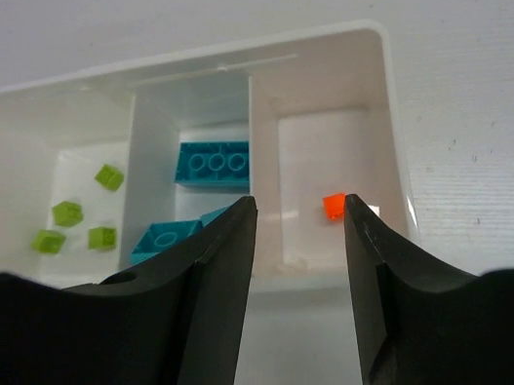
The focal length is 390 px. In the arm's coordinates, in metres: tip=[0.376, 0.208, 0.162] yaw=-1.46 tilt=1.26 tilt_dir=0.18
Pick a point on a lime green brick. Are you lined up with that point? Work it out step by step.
Lime green brick: pixel (48, 243)
Where the gripper would land, going straight down: (347, 249)
Gap right in the image ~ -0.240 m
Gap up in the image ~ 0.011 m
Image right, in the arm's axes = (cos(yaw), sin(yaw)) = (cos(-1.46), sin(-1.46)) = (0.111, -0.994)
Image up, in the arm's axes = (-sin(yaw), cos(yaw)) = (0.994, 0.111)
Move = gap right * image right + gap up * image up = -0.240 * (0.111, -0.994) + 0.011 * (0.994, 0.111) = (-0.016, 0.240) m
New position = tip + move = (0.376, 0.208) + (-0.016, 0.240) = (0.360, 0.448) m
Length of the move = sqrt((-0.016)**2 + 0.240**2) = 0.241 m
Lined up (within 0.02 m)? 0.241 >= 0.02, so no
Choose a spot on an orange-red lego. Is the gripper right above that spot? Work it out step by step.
Orange-red lego: pixel (334, 204)
Where the gripper would land, going straight down: (347, 249)
Gap right in the image ~ -0.005 m
Gap up in the image ~ 0.027 m
Image right, in the arm's axes = (cos(yaw), sin(yaw)) = (cos(-1.46), sin(-1.46)) = (0.111, -0.994)
Image up, in the arm's axes = (-sin(yaw), cos(yaw)) = (0.994, 0.111)
Move = gap right * image right + gap up * image up = -0.005 * (0.111, -0.994) + 0.027 * (0.994, 0.111) = (0.026, 0.008) m
New position = tip + move = (0.376, 0.208) + (0.026, 0.008) = (0.402, 0.216) m
Length of the move = sqrt(0.026**2 + 0.008**2) = 0.027 m
Lined up (within 0.02 m)? 0.027 >= 0.02, so no
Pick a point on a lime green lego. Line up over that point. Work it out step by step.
Lime green lego: pixel (67, 211)
Where the gripper would land, going straight down: (347, 249)
Gap right in the image ~ -0.225 m
Gap up in the image ~ 0.035 m
Image right, in the arm's axes = (cos(yaw), sin(yaw)) = (cos(-1.46), sin(-1.46)) = (0.111, -0.994)
Image up, in the arm's axes = (-sin(yaw), cos(yaw)) = (0.994, 0.111)
Move = gap right * image right + gap up * image up = -0.225 * (0.111, -0.994) + 0.035 * (0.994, 0.111) = (0.010, 0.228) m
New position = tip + move = (0.376, 0.208) + (0.010, 0.228) = (0.386, 0.436) m
Length of the move = sqrt(0.010**2 + 0.228**2) = 0.228 m
Lined up to begin with (within 0.02 m)? 0.228 >= 0.02, so no
